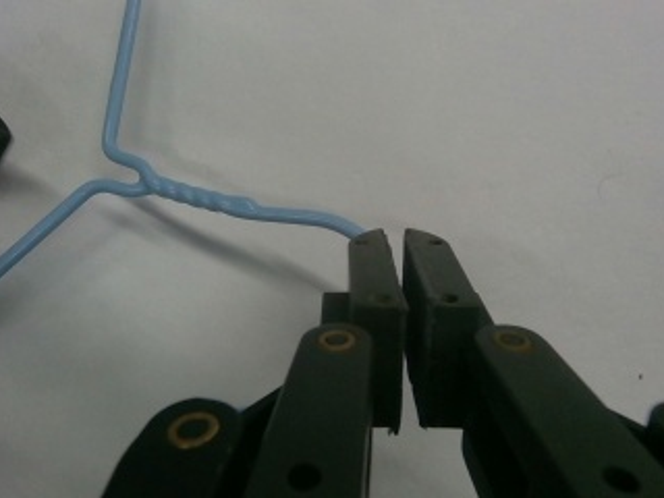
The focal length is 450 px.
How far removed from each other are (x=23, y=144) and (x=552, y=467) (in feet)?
0.614

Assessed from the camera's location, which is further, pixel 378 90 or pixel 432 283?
pixel 378 90

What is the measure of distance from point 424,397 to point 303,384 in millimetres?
26

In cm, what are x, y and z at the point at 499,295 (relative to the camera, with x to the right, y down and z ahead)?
(5.6, 1.6, 14.9)

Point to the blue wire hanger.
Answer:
[204, 202]

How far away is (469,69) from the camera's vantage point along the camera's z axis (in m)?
0.172

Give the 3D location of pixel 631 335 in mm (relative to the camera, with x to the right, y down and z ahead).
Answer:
(100, 29, 145)

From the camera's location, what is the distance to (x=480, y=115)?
16.7cm

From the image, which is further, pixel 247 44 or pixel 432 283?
pixel 247 44

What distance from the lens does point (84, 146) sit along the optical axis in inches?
6.45

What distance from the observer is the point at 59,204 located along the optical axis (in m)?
0.158

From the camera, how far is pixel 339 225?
15.4 cm

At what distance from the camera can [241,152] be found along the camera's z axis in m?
0.163

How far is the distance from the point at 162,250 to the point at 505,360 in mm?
122

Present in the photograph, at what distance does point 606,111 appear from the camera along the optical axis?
0.167 m

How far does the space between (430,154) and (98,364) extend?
0.430ft

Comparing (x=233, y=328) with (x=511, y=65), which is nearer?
(x=233, y=328)

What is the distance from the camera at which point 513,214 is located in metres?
0.156
